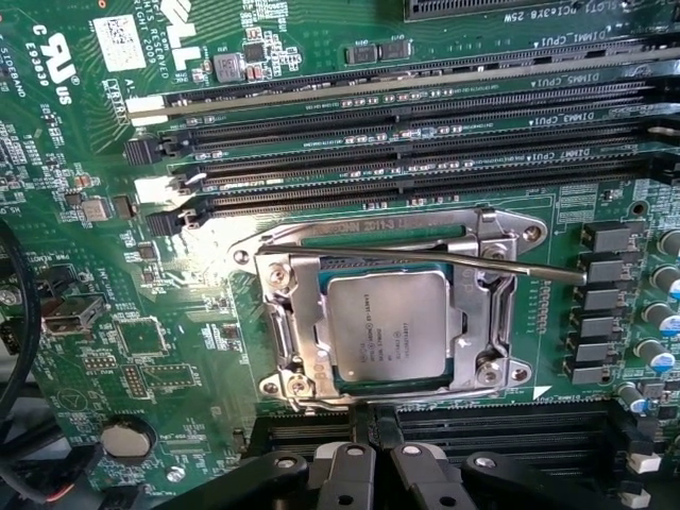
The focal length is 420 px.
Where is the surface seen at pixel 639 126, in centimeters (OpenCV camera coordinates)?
(8.4, -3.7, 11.6)

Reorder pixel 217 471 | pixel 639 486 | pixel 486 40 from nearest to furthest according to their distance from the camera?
pixel 486 40
pixel 639 486
pixel 217 471

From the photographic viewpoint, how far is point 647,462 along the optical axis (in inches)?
5.81

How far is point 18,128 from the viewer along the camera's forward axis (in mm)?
127

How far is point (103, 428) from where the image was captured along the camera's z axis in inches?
6.89

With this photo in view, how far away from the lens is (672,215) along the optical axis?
0.130 metres

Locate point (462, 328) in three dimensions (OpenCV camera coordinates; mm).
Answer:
(43, 24, 144)

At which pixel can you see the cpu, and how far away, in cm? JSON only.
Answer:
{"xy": [388, 324], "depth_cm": 14.1}

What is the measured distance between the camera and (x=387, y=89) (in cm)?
11.6

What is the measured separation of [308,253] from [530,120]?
77mm

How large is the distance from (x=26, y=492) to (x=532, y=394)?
19.6 centimetres

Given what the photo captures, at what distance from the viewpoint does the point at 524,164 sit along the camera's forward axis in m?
0.124

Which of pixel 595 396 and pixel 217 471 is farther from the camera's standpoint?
pixel 217 471

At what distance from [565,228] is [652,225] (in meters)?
0.027

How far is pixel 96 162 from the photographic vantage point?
0.131m

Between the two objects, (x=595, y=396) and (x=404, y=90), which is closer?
(x=404, y=90)

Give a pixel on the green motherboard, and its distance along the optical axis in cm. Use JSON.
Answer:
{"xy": [129, 320], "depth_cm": 15.5}

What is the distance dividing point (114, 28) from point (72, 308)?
9.2cm

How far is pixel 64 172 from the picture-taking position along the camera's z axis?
133 mm
